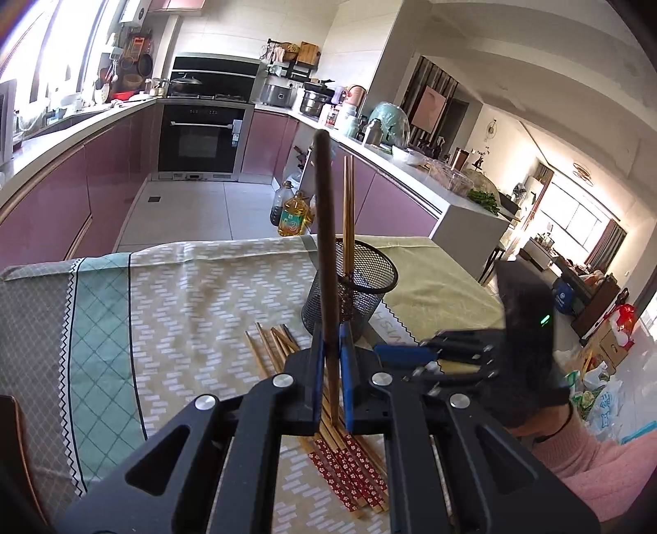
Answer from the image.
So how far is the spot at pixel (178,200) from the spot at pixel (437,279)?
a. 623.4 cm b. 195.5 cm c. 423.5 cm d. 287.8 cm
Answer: b
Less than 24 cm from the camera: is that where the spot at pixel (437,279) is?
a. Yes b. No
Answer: b
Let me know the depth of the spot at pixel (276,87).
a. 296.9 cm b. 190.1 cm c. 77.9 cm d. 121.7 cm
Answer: b
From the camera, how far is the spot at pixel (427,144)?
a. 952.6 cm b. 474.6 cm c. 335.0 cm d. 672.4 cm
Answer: c
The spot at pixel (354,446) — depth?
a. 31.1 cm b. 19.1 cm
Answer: b
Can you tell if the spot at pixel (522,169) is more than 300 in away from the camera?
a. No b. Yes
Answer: a
